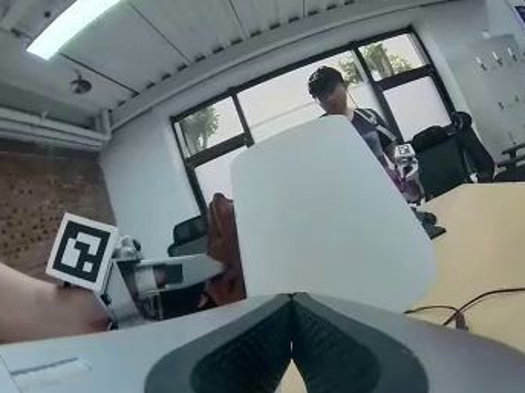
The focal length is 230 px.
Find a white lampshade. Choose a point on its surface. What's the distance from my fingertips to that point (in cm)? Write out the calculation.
Where the fingertips would meet: at (279, 290), depth: about 10.7 cm
White lampshade: at (325, 224), depth: about 16.5 cm
Ahead = object depth - fingertip depth = 16.5 - 10.7 = 5.8 cm
Right of the fingertips: about 3.0 cm
Down from the fingertips: about -2.3 cm
Straight-line distance = sqrt(ahead^2 + right^2 + down^2) = sqrt(5.8^2 + 3.0^2 + (-2.3)^2) = 6.9 cm
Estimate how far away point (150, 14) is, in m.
1.51
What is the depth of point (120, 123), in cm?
248.0
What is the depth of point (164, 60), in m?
2.14
